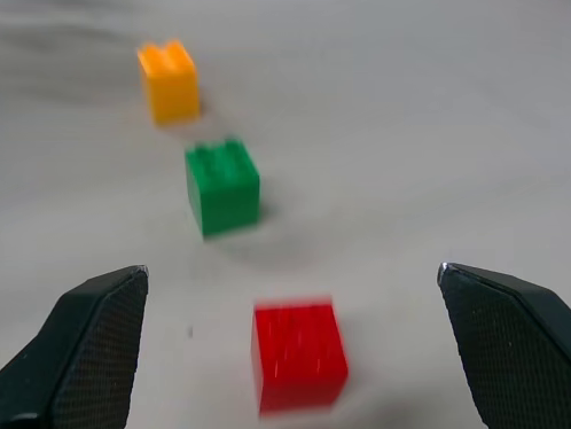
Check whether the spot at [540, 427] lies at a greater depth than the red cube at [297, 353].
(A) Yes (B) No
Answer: (B)
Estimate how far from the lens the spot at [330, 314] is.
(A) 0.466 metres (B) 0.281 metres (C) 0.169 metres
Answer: (C)
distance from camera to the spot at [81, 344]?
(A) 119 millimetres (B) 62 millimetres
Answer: (B)
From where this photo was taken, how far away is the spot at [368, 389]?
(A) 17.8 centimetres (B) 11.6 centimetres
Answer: (A)
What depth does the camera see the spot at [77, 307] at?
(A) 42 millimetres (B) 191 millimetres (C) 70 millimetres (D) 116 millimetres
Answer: (C)
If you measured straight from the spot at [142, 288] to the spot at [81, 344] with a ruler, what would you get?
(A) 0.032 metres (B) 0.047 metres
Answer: (A)
